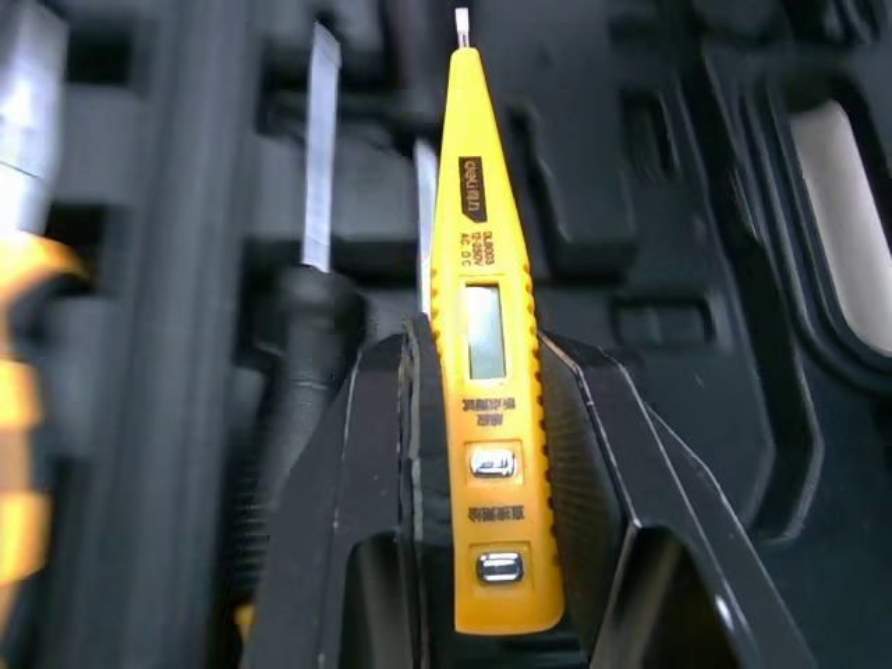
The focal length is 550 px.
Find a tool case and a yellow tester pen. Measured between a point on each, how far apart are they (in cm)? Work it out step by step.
Tool case: pixel (646, 112), depth ≈ 14.6 cm
Yellow tester pen: pixel (509, 591), depth ≈ 8.0 cm
Difference across the image ≈ 10.7 cm
Depth difference = 14.6 - 8.0 = 6.6 cm
Straight-line distance = √(difference across the image² + depth difference²) = √(10.7² + 6.6²) = 12.6 cm
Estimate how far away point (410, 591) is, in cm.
6.0
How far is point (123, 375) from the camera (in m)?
0.10
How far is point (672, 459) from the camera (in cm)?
6.2
